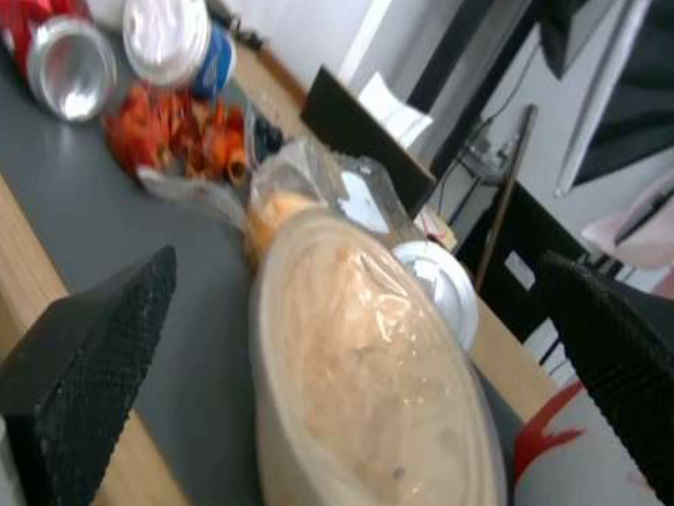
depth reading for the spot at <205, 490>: 203 mm
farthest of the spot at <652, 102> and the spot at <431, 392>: the spot at <652, 102>
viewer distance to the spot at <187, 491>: 197 mm
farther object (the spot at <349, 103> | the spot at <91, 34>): the spot at <349, 103>
